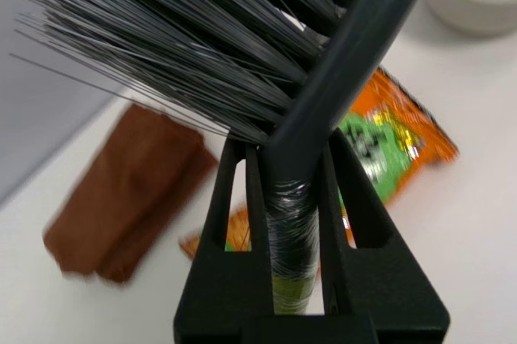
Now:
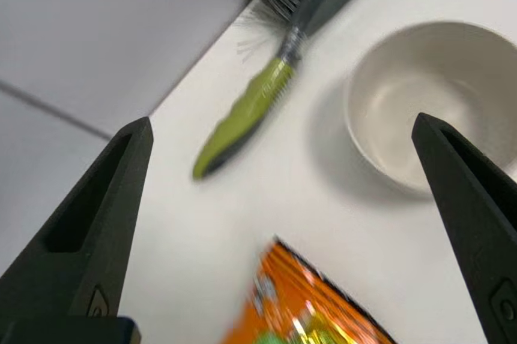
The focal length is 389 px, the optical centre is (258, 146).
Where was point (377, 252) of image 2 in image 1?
[438, 80]
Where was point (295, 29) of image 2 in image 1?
out of view
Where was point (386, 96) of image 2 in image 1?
out of view
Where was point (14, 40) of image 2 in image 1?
out of view
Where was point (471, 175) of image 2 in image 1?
on the gripper
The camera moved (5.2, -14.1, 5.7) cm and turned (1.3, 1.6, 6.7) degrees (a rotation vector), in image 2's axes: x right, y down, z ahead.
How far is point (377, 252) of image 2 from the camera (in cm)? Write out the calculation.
Same point in image 1: (438, 80)
Lens distortion: small
Without the rotation = (438, 80) rotated by (-1.3, -1.6, -6.7) degrees = (416, 70)
Parallax in y = 70 - 252 = -182 px
Pixels from centre = 70 - 146 = -76 px
Depth = (focal length * move down - pixels from centre * move ahead) / parallax = (389 * (-14.1) - (-76) * 5.7) / (-182) = (-5484.9 - (-433.2)) / (-182) = -5051.7 / (-182) = 27.8 cm
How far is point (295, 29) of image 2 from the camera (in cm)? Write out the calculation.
Same point in image 1: out of view, so can't triangulate
Depth by eye ≈ 31.8 cm
